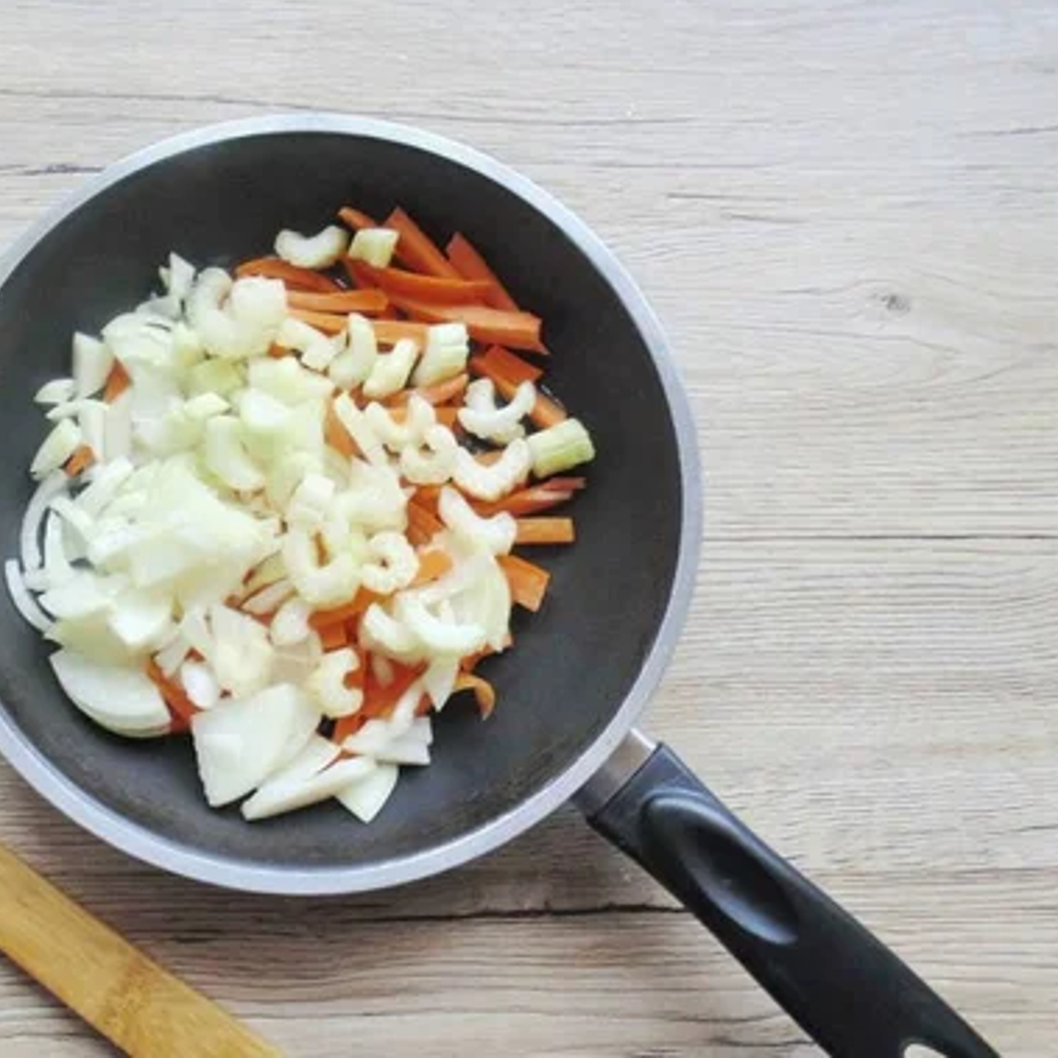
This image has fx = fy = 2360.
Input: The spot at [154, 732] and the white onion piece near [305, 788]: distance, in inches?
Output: About 2.0 in.
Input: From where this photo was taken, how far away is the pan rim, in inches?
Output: About 27.5 in.
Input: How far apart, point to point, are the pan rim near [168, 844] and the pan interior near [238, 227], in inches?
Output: About 8.2 in.
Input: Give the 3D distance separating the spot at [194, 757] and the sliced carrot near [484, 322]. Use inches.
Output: About 6.6 in.
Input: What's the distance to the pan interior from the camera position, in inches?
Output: About 30.6 in.
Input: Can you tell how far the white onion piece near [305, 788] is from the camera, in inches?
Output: About 28.5 in.
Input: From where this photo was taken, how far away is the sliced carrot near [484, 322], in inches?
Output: About 29.9 in.
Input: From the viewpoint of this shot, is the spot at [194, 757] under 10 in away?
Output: No.
